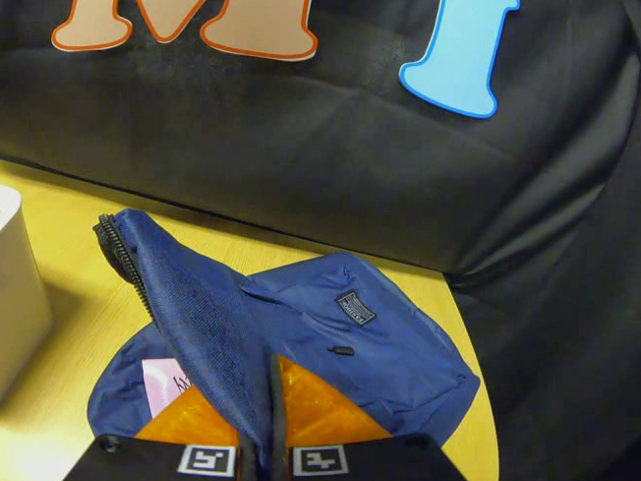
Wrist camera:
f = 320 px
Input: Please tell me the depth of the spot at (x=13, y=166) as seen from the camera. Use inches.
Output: 17.5 in
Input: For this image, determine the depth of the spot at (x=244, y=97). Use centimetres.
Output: 37.8 cm
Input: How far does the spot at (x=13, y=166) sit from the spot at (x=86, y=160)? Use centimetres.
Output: 29.6 cm
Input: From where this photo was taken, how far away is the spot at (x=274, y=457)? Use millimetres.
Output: 71 mm
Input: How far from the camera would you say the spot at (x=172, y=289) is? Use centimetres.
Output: 12.0 cm
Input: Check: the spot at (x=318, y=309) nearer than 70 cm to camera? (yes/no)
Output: yes
